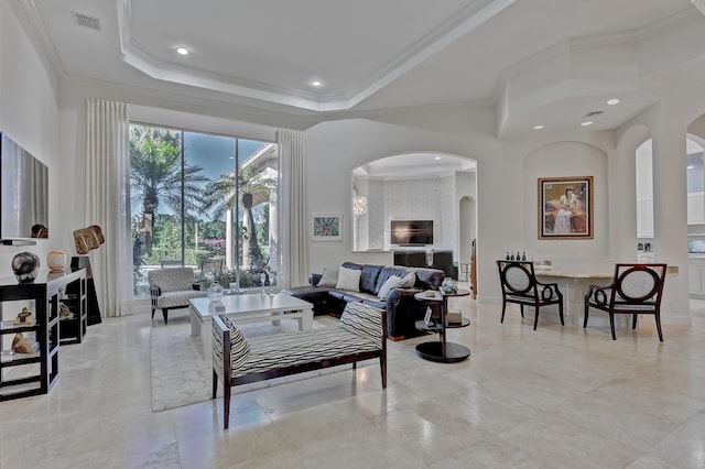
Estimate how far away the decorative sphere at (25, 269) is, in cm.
312.9
